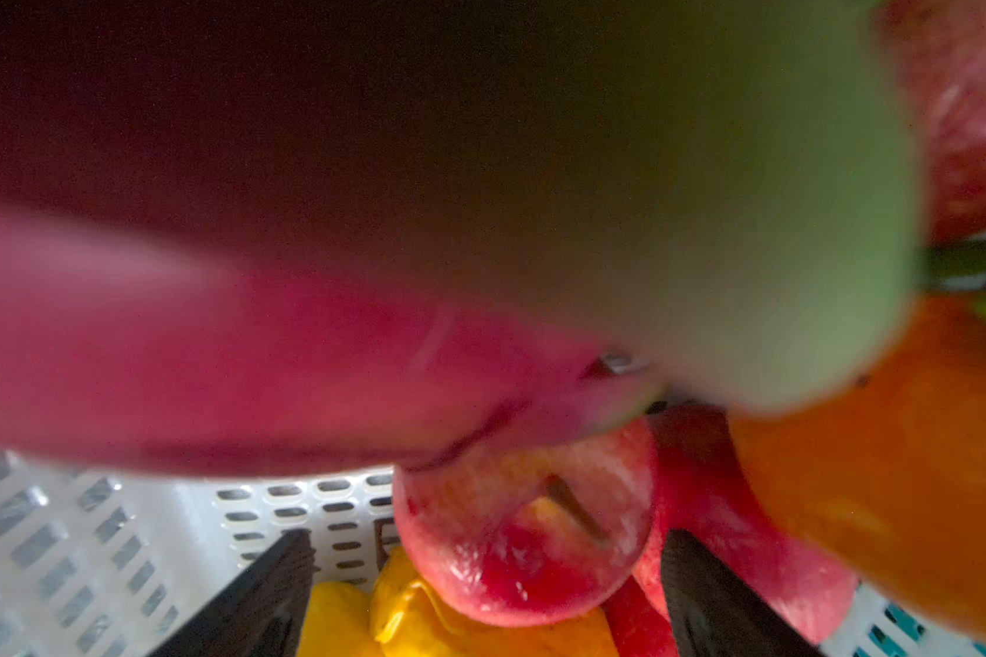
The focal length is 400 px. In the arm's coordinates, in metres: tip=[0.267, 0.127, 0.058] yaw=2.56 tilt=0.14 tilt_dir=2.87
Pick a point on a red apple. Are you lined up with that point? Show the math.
Red apple: pixel (520, 537)
Where the gripper would land: (481, 552)
Offset right in the picture: about 0.006 m
Offset up in the picture: about 0.020 m
Picture right, in the arm's axes = (cos(yaw), sin(yaw)) = (cos(2.56), sin(2.56)) = (-0.836, 0.549)
Picture up, in the arm's axes = (-sin(yaw), cos(yaw)) = (-0.549, -0.836)
Move = offset right * picture right + offset up * picture up = 0.006 * (-0.836, 0.549) + 0.020 * (-0.549, -0.836) = (-0.016, -0.013) m
New position = tip + move = (0.267, 0.127) + (-0.016, -0.013) = (0.251, 0.114) m
Length of the move = sqrt((-0.016)^2 + (-0.013)^2) = 0.021 m
Lined up (within 0.02 m)? 0.021 >= 0.02, so no
